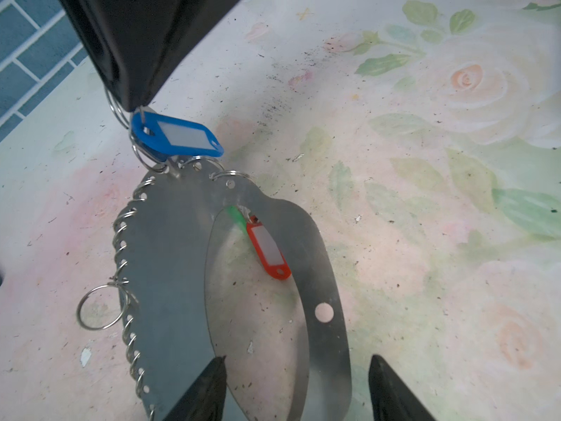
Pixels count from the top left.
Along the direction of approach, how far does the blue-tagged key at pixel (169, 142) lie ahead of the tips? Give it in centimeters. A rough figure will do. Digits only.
5
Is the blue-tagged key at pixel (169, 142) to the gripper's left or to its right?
left
